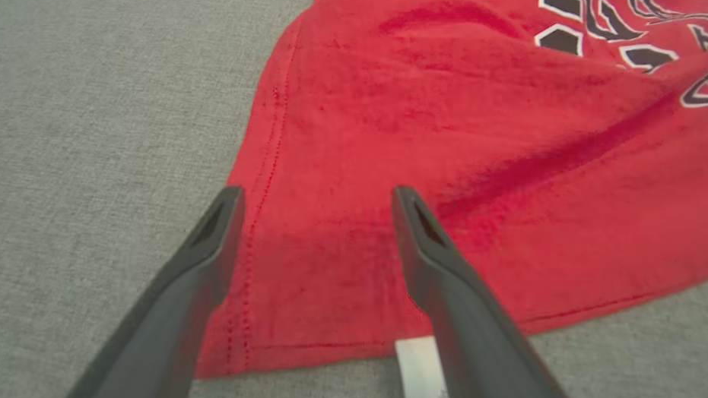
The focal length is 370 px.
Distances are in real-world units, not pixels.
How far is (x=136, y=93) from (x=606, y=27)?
0.258m

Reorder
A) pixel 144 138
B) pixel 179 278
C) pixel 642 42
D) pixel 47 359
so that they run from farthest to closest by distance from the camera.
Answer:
1. pixel 642 42
2. pixel 144 138
3. pixel 47 359
4. pixel 179 278

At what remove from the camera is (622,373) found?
127 mm

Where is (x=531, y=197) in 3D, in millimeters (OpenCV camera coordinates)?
(69, -1, 153)

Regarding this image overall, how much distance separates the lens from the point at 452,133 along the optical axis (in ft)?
0.502

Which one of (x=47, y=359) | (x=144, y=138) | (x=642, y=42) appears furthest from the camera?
(x=642, y=42)

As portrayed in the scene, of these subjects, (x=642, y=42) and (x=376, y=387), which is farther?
(x=642, y=42)

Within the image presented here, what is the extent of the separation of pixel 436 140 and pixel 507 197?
1.38 inches

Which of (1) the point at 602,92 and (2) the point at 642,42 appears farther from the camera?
(2) the point at 642,42

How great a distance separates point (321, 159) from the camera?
0.479 ft

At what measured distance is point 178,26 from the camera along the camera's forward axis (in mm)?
202

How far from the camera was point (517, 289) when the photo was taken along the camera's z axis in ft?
0.440

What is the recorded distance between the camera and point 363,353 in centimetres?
12.0

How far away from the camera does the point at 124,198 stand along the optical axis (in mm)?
136

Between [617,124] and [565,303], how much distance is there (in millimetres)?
82

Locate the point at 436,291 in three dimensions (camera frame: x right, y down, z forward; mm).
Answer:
(17, 19, 80)

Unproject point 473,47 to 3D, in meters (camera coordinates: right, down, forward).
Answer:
(0.051, -0.065, 0.160)

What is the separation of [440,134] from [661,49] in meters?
0.148

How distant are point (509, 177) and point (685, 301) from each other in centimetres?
7.2

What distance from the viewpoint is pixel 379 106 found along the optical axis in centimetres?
15.5

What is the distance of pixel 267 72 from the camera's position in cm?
17.2

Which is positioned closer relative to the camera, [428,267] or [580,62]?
[428,267]

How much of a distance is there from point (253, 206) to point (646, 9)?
0.267 m
